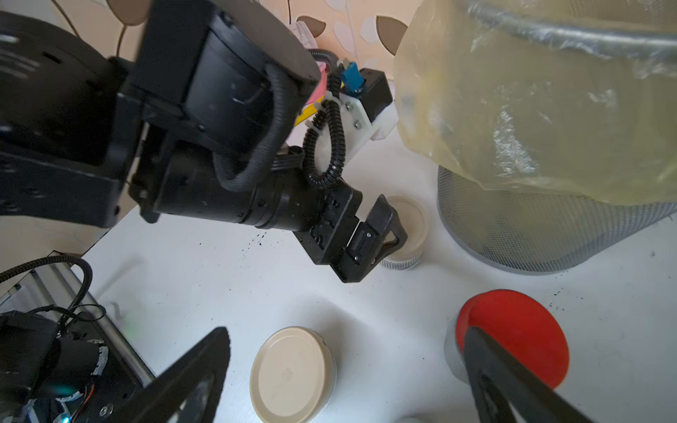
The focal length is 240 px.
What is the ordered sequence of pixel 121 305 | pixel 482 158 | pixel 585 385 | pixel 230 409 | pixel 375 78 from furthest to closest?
pixel 121 305 → pixel 230 409 → pixel 585 385 → pixel 375 78 → pixel 482 158

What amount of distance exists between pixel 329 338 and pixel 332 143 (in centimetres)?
25.1

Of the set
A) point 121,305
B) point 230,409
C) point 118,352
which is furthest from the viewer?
point 121,305

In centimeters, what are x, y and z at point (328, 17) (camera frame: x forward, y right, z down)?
(58.6, -4.0, -43.9)

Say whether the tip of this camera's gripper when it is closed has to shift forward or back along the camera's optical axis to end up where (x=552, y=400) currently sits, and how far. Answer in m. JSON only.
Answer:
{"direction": "back", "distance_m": 0.044}

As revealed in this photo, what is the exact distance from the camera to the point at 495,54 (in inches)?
4.91

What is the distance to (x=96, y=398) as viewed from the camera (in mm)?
339

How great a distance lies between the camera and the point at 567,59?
110mm

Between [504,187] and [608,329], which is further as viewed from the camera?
[608,329]

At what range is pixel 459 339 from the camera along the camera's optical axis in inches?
7.00

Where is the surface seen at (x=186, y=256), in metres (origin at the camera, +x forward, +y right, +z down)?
(0.446, -0.298, 0.086)

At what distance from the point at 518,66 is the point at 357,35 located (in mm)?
565

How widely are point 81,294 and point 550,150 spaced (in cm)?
69.7

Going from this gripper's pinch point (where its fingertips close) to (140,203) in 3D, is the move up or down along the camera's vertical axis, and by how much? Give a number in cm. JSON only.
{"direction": "up", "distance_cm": 5.3}

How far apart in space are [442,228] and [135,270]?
566 millimetres

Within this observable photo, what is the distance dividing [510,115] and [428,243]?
0.242 meters

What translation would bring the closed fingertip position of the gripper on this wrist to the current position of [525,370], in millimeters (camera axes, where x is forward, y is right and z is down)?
(-34, 46, -11)

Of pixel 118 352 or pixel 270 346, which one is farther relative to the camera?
pixel 118 352

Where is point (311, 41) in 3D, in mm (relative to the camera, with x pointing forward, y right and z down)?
(592, -82, -388)

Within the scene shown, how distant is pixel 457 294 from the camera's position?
31.1 cm

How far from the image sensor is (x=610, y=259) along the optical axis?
0.297 meters

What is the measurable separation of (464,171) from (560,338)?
4.94 inches

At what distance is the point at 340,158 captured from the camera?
16.9cm

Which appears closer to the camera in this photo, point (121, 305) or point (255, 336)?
point (255, 336)

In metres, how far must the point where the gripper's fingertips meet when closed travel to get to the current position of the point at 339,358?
0.241

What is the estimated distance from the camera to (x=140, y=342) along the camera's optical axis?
37.3 cm

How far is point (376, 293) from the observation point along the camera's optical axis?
1.090 feet
